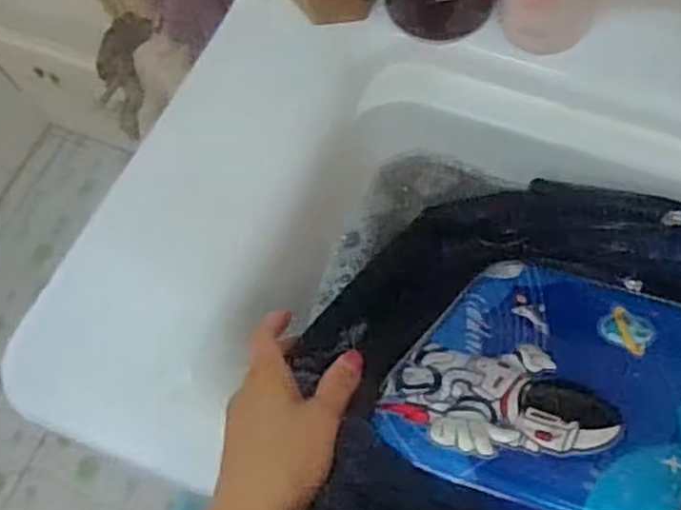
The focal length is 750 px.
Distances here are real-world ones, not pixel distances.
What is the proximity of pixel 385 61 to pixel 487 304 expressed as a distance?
8.43 inches

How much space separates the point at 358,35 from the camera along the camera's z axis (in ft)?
1.968

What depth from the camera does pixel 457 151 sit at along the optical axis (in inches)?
24.54

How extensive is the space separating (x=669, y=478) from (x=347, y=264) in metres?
0.306

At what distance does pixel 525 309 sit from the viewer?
0.530 metres

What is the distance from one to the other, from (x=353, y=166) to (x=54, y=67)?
3.574 ft

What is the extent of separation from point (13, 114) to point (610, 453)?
1428mm

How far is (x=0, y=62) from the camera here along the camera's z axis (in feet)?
4.735

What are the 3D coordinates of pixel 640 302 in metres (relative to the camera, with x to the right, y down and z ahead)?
(0.221, 0.034, 0.533)

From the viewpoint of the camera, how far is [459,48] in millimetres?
593

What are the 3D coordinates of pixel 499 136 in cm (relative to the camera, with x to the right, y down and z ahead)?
(13.6, -10.0, 61.4)

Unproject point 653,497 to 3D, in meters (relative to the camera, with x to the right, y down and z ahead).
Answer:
(0.159, 0.121, 0.375)

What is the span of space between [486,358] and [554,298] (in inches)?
4.13

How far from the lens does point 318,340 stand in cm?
51.4

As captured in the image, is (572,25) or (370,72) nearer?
(572,25)

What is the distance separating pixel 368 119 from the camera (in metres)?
0.609

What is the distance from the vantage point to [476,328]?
50.8cm

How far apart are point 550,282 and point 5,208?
132.1 centimetres

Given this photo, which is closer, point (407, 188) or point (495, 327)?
point (495, 327)

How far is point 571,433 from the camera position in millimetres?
407

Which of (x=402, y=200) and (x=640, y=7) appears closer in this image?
(x=640, y=7)
